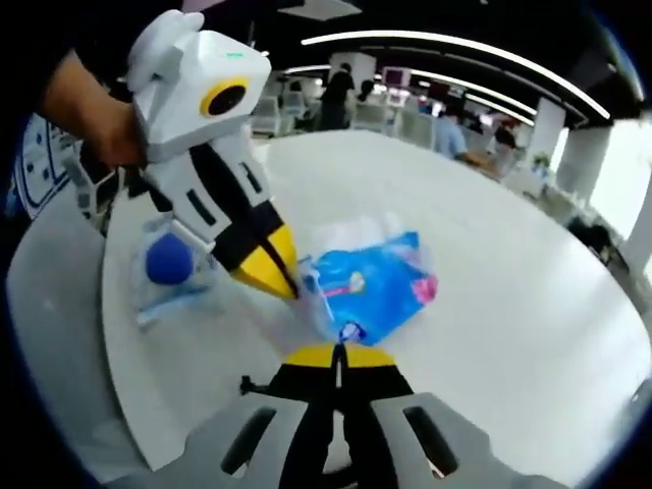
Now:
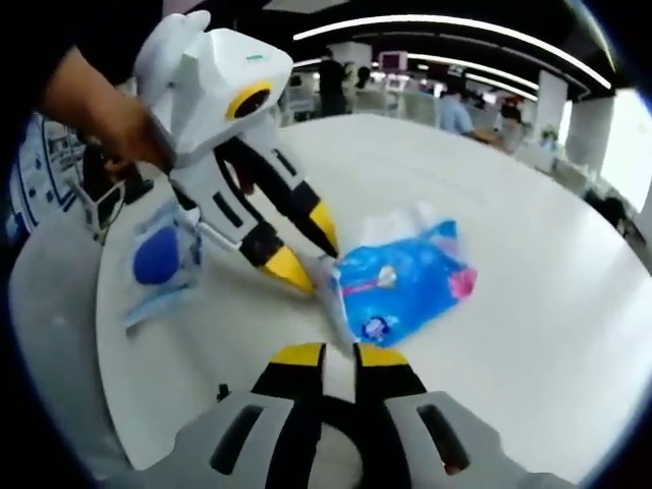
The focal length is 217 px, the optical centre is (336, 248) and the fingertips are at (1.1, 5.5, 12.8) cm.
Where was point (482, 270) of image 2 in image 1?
[443, 279]
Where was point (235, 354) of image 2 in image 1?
[245, 355]
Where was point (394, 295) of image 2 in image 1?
[364, 300]
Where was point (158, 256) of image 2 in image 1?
[171, 257]
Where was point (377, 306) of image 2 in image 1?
[350, 310]
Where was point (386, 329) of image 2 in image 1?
[362, 333]
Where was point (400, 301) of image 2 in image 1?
[370, 305]
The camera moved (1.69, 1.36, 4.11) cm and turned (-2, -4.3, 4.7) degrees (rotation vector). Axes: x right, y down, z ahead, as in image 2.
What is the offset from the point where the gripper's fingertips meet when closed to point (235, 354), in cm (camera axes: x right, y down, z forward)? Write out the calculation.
Match in image 1: (245, 355)
Lens distortion: too large to triangulate
Estimated depth: about 13.6 cm
Right of the camera: about -7.6 cm
Down from the camera: about 8.0 cm
Offset = (right, down, depth) - fingertips = (-7.6, 8.0, 13.6) - (1.1, 5.5, 12.8) = (-8.7, 2.5, 0.8) cm
Is that point where the fingertips would close? no
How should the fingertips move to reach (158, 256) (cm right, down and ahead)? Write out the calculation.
Match in image 1: (171, 257)
Lens distortion: too large to triangulate
Estimated depth: about 19.9 cm
Right of the camera: about -21.9 cm
Down from the camera: about 1.0 cm
Offset = (right, down, depth) - fingertips = (-21.9, 1.0, 19.9) - (1.1, 5.5, 12.8) = (-23.0, -4.5, 7.1) cm
Is that point where the fingertips would close? no
